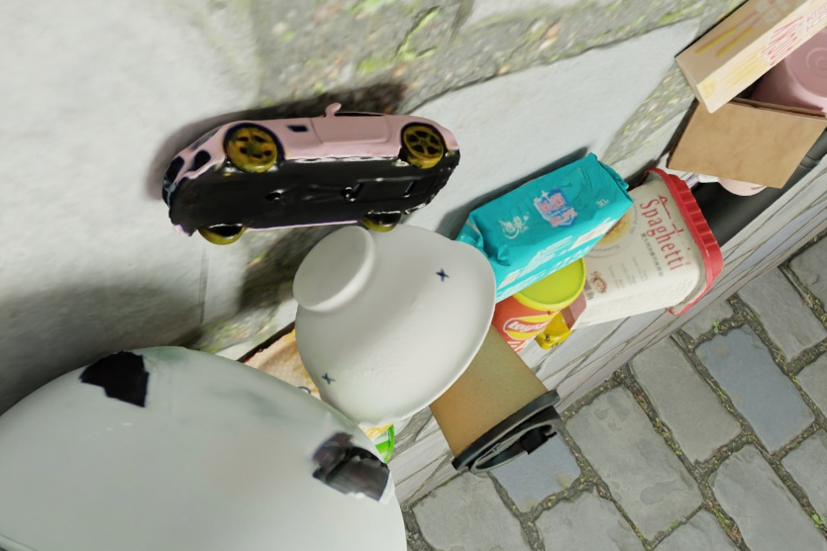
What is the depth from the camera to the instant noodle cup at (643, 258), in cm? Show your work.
Edge pixels: (677, 177), (570, 329)
Real span parallel to the image plane ≈ 16.0 cm
Span in the image = √((677 − 570)² + (329 − 177)²) = 186 px
Focal length ≈ 910 px
Depth = focal length × real span ÷ span in the image = 910 × 16.0 ÷ 186 = 78.3 cm
